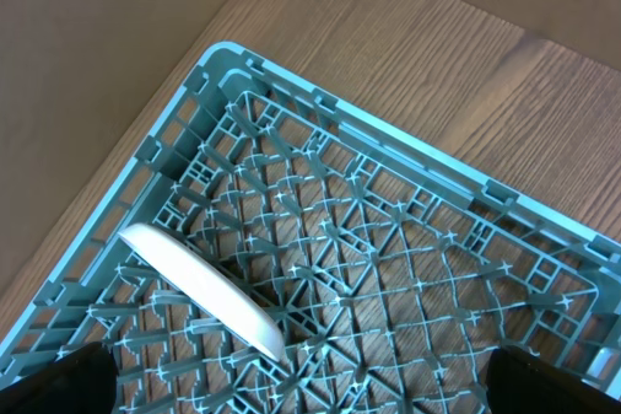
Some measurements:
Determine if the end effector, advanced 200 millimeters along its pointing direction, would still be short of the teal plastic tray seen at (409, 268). yes
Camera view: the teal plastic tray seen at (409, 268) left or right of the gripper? right
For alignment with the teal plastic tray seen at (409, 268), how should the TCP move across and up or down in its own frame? right 117 millimeters / down 161 millimeters
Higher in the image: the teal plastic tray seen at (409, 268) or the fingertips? the teal plastic tray seen at (409, 268)
